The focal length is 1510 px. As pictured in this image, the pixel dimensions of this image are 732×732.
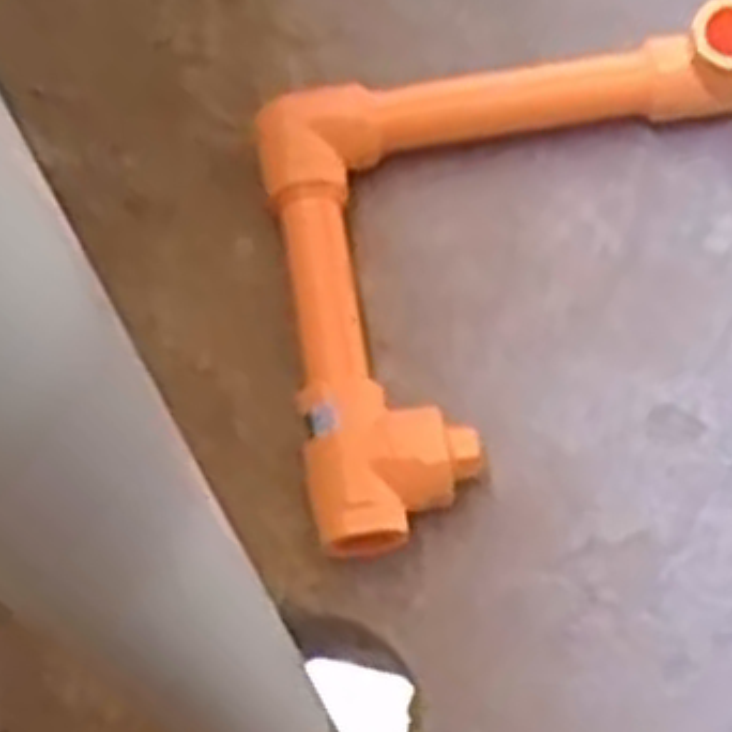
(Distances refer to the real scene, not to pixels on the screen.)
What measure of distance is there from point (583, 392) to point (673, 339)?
0.151 ft

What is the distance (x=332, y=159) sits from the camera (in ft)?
2.128

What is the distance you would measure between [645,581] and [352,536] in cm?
12.3

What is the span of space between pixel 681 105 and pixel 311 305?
0.181 meters

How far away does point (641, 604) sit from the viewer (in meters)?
0.602

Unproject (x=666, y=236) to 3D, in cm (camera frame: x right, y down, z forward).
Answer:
(13.2, -5.6, 66.6)

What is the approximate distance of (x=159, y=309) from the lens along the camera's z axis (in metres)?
0.630

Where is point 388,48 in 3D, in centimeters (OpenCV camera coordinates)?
(1.1, -13.9, 69.5)

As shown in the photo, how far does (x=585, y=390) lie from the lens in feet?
2.101

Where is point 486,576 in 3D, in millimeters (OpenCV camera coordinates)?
(49, 86, 610)

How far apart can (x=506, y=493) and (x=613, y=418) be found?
0.056 m

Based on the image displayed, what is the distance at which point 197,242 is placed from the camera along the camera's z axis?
657 millimetres

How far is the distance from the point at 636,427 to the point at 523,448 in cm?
4.9

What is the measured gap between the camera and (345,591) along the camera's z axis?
60.8cm

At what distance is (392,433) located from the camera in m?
0.600

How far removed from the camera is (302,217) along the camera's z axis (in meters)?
0.643

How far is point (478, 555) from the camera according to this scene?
2.013 feet

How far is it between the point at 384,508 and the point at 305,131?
0.168 metres
